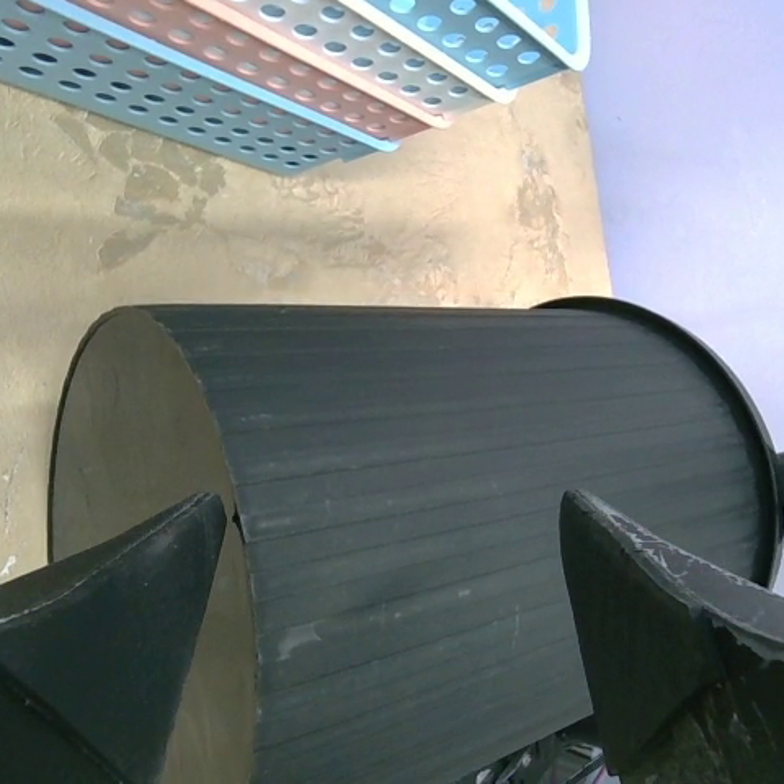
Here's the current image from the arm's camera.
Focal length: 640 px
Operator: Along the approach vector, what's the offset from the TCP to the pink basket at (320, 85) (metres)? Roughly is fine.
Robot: 0.20
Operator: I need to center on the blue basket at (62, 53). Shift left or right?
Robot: left
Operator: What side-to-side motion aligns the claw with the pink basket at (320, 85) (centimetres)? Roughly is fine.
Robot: left by 4
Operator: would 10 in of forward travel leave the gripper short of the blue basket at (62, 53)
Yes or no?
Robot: No.
